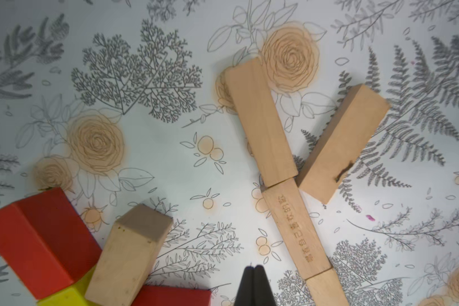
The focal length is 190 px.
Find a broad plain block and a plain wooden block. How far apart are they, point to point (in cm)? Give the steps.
Broad plain block: at (283, 194), depth ~ 13.2 cm
Plain wooden block: at (354, 123), depth ~ 12.5 cm
Offset across the image ~ 6.4 cm
Depth offset = 13.2 - 12.5 = 0.7 cm
Straight-line distance = sqrt(offset across the image**2 + depth offset**2) = sqrt(6.4**2 + 0.7**2) = 6.4 cm
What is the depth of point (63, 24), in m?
0.121
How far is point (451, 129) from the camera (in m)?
0.141
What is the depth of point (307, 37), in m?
0.126
